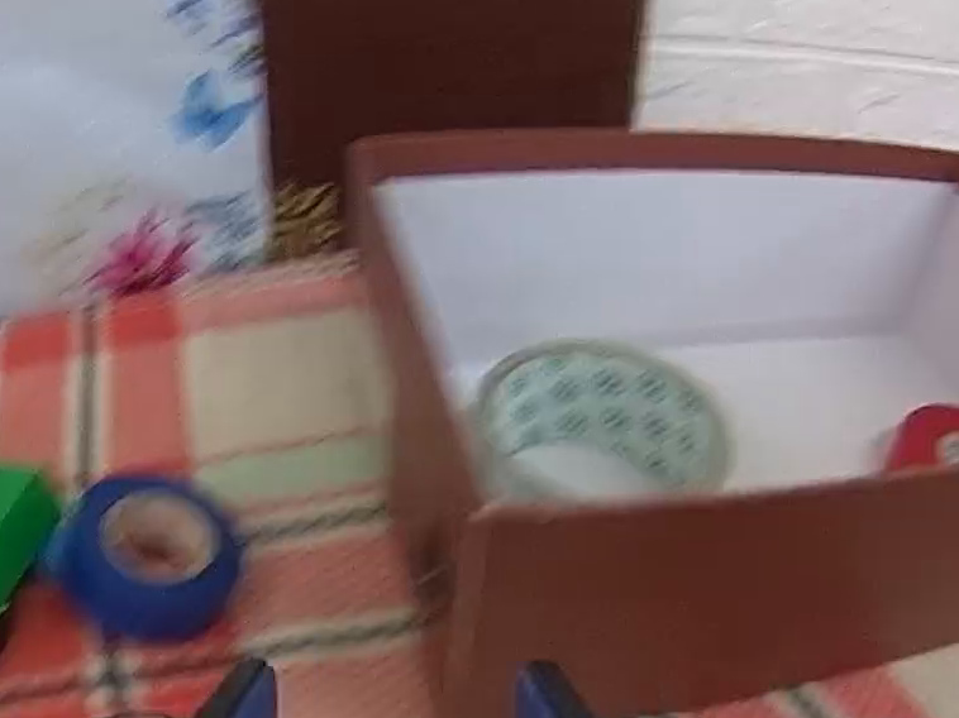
* **the patterned tape roll at (x=566, y=417) distance from lens:** 13.4 inches
* **the brown box at (x=833, y=286) depth from viewpoint:** 15.2 inches
* **gripper opening for the blue tape roll at (x=144, y=554):** 2.2 inches
